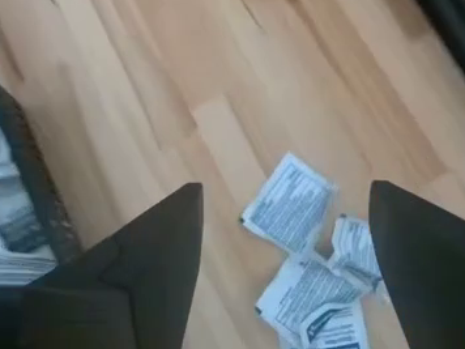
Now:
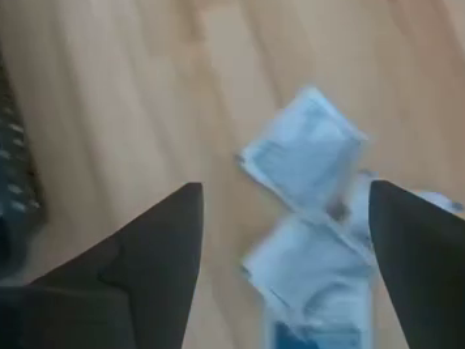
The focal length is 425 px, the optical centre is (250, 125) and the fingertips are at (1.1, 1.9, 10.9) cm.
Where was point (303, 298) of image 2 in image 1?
[306, 325]
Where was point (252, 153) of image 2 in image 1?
[250, 214]
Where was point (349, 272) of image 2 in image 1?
[342, 298]
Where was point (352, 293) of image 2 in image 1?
[348, 315]
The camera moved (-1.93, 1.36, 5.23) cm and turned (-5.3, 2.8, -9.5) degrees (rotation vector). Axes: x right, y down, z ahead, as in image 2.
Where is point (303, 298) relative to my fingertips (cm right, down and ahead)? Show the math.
Match in image 1: (306, 325)
Lens distortion: small
Without the rotation = (306, 325) rotated by (5.3, -2.8, 9.5) degrees = (254, 283)
Shift in x = 254 - 303 = -49 px
Pixels from centre = 254 - 250 = 4 px
Depth = (focal length * move right - pixels from centre * move ahead) / shift = (425 * (-1.93) - 4 * 5.23) / (-49) = (-820.25 - 20.92) / (-49) = -841.17 / (-49) = 17.2 cm
Right of the camera = (x - centre x) * depth / focal length = (303 - 250) * 17.2 / 425 = 2.1 cm
Down from the camera = (y - centre y) * depth / focal length = (298 - 125) * 17.2 / 425 = 7.0 cm
Offset = (right, down, depth) - fingertips = (2.1, 7.0, 17.2) - (1.1, 1.9, 10.9) = (1.0, 5.1, 6.3) cm
Between the fingers? no
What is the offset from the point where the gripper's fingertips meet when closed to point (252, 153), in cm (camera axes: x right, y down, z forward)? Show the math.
Match in image 1: (250, 214)
Lens distortion: small
Without the rotation = (250, 214) rotated by (5.3, -2.8, 9.5) degrees = (218, 171)
Shift in x = 218 - 252 = -34 px
Pixels from centre = 218 - 250 = -32 px
Depth = (focal length * move right - pixels from centre * move ahead) / shift = (425 * (-1.93) - (-32) * 5.23) / (-34) = (-820.25 - (-167.36)) / (-34) = -652.89 / (-34) = 19.2 cm
Right of the camera = (x - centre x) * depth / focal length = (252 - 250) * 19.2 / 425 = 0.1 cm
Down from the camera = (y - centre y) * depth / focal length = (153 - 125) * 19.2 / 425 = 1.3 cm
Offset = (right, down, depth) - fingertips = (0.1, 1.3, 19.2) - (1.1, 1.9, 10.9) = (-1.0, -0.6, 8.3) cm
Between the fingers? no
